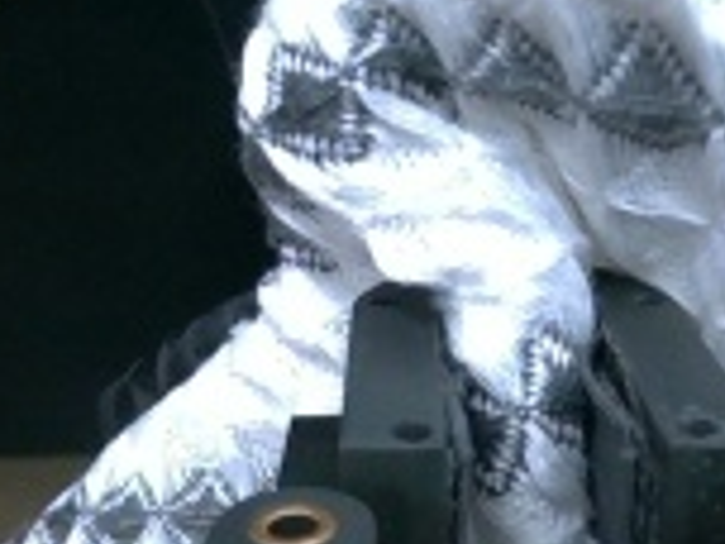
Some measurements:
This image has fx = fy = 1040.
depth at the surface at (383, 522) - 7.5 cm.
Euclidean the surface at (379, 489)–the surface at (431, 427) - 0.6 cm.
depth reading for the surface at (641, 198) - 9.4 cm.
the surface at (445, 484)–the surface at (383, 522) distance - 0.5 cm.
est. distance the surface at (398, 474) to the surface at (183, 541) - 3.1 cm.
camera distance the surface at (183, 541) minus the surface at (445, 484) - 2.2 cm.
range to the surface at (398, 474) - 7.4 cm.
